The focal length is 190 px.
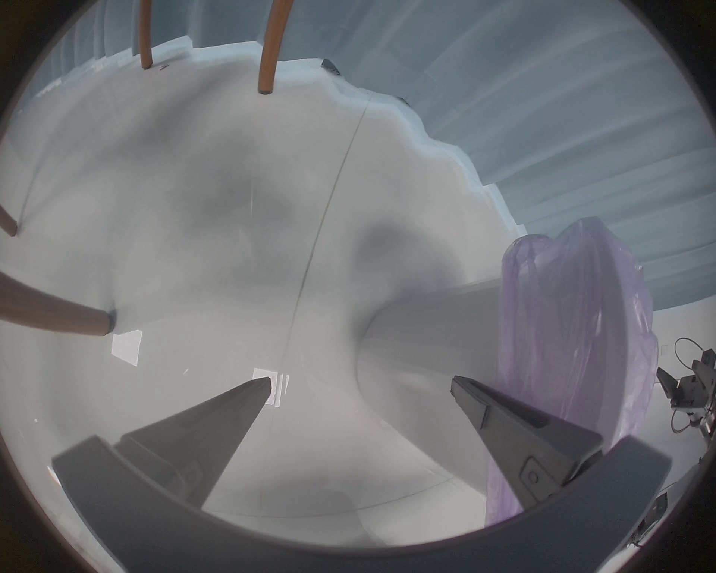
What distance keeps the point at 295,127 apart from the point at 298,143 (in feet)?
0.130

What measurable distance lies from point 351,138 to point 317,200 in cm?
14.7

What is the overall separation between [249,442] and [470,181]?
66.1 centimetres

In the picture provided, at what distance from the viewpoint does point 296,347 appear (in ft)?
0.633

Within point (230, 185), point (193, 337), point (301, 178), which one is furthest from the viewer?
point (301, 178)

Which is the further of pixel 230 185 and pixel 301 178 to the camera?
pixel 301 178

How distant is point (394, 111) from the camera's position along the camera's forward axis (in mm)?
358

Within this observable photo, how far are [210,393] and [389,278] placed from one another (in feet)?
0.830

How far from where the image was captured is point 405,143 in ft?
1.095

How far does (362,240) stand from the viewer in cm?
24.9

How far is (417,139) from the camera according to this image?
0.360m

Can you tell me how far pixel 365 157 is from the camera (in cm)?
27.1

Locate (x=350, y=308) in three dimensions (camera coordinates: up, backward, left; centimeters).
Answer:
(-2.6, -23.0, 0.9)

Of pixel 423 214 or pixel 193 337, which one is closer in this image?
pixel 193 337

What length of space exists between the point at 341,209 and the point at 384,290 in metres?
0.122

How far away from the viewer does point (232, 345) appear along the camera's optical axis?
165 mm

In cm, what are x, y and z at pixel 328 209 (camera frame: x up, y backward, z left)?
(9.6, -23.0, 3.7)

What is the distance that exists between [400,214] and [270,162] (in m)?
0.200

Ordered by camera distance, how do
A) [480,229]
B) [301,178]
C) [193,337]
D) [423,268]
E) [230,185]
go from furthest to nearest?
[480,229] → [423,268] → [301,178] → [230,185] → [193,337]

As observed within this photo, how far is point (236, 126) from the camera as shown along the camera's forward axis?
190mm

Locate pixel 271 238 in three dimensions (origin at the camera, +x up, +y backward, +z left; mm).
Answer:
(53, -196, 94)

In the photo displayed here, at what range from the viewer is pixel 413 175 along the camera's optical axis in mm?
319

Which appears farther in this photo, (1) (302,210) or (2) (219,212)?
(1) (302,210)
